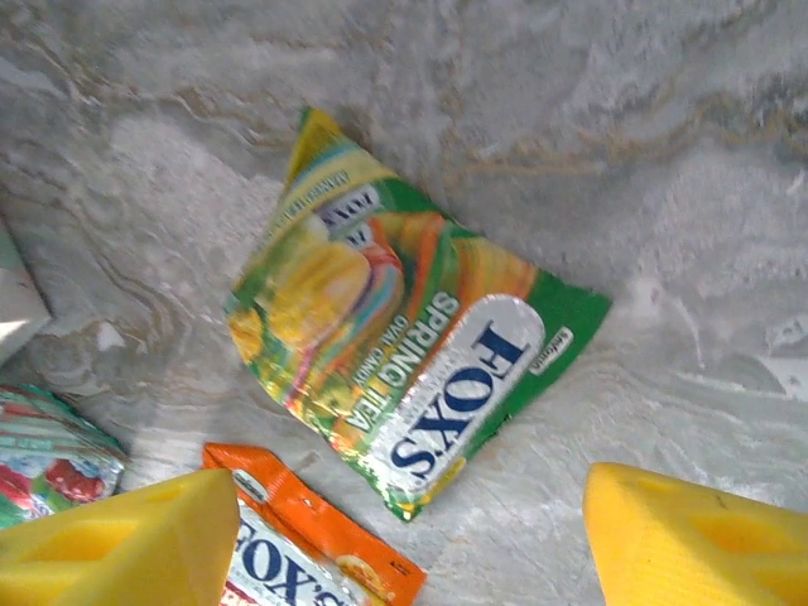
Q: Follow the gripper's pointing line: does it get within 17mm of the yellow-green packet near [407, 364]?
A: No
Q: Given the gripper's current pointing direction, how far ahead of the fingertips is the yellow-green packet? No need to be exact.
A: 100mm
